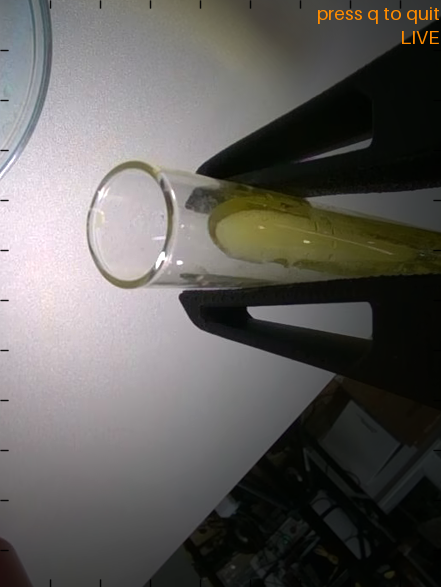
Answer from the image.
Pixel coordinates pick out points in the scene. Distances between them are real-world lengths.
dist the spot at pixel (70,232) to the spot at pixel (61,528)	22.3 cm.
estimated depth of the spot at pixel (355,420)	276.7 cm.
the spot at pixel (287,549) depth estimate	277.0 cm.
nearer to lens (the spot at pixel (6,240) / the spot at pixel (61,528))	The spot at pixel (6,240).
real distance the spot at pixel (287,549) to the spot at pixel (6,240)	291.0 cm.
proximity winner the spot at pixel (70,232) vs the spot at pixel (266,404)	The spot at pixel (70,232).
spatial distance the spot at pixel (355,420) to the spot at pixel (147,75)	275.9 cm.
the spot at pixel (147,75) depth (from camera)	19.5 cm.
